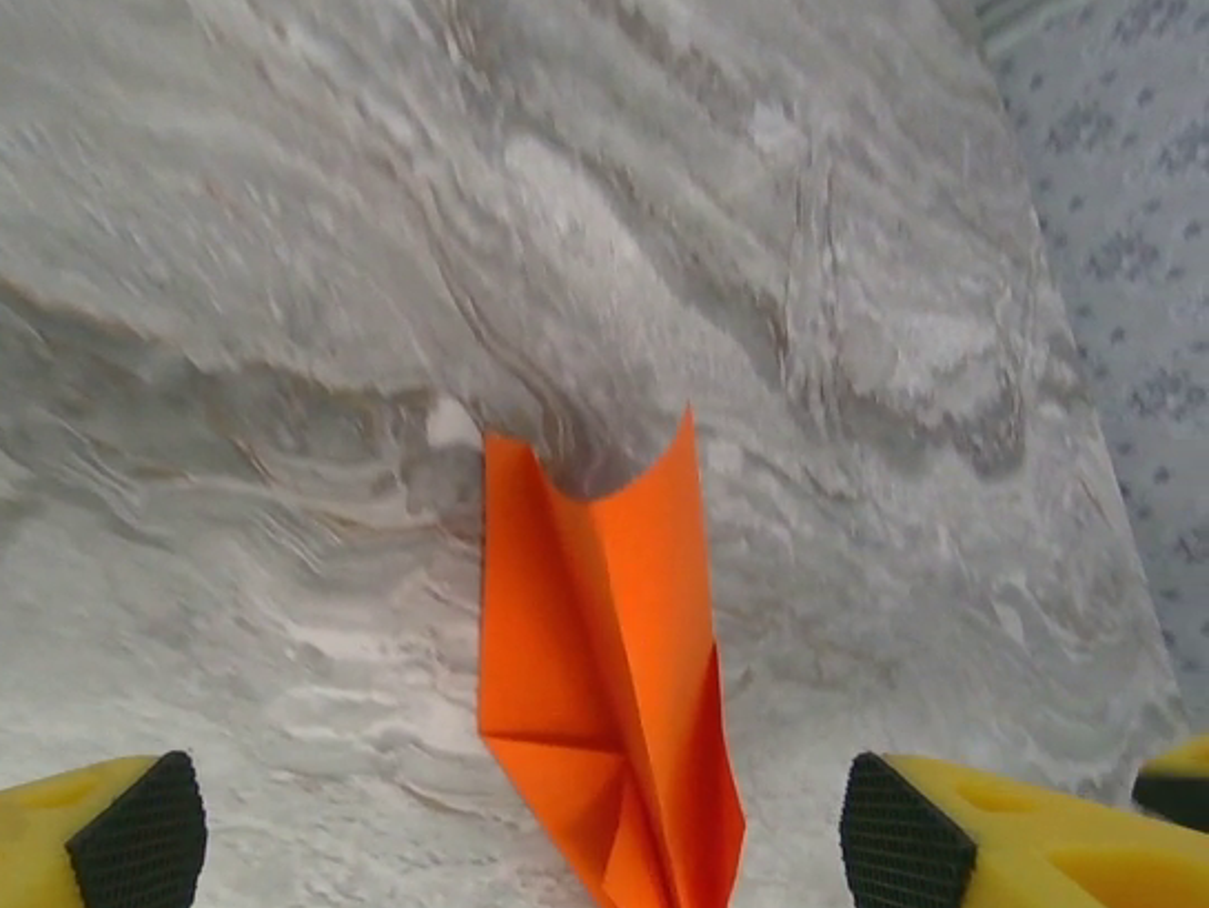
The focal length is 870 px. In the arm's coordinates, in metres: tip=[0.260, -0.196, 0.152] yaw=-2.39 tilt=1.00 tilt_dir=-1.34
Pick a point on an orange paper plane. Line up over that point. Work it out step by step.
Orange paper plane: pixel (600, 664)
Where the gripper would land: (149, 810)
Error right in the image ≈ 0.127 m
Error up in the image ≈ 0.043 m
Image right, in the arm's axes = (cos(yaw), sin(yaw)) = (cos(-2.39), sin(-2.39)) = (-0.731, -0.683)
Image up, in the arm's axes = (-sin(yaw), cos(yaw)) = (0.683, -0.731)
Move = error right × image right + error up × image up = 0.127 × (-0.731, -0.683) + 0.043 × (0.683, -0.731) = (-0.063, -0.118) m
Goal = tip + move = (0.260, -0.196) + (-0.063, -0.118) = (0.197, -0.314) m
Distance to move = √((-0.063)² + (-0.118)²) = 0.134 m
Lined up already (within 0.02 m)? 0.134 ≥ 0.02, so no
